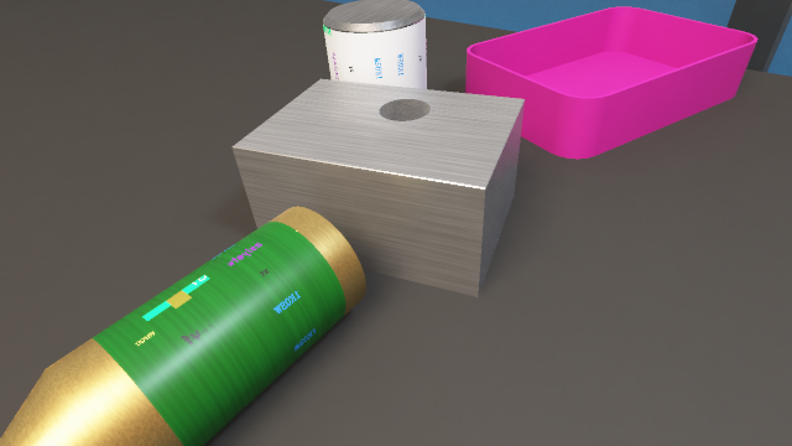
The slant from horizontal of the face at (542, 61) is 90°.
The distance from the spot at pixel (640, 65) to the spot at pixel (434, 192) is 40 cm.
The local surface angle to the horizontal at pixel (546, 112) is 90°.
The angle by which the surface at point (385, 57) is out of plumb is 0°.
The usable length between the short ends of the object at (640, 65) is 22 cm.
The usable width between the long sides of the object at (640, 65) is 15 cm.
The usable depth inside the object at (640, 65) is 5 cm.
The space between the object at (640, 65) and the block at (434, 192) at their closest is 7 cm.
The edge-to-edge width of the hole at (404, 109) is 3 cm.
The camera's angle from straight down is 52°.
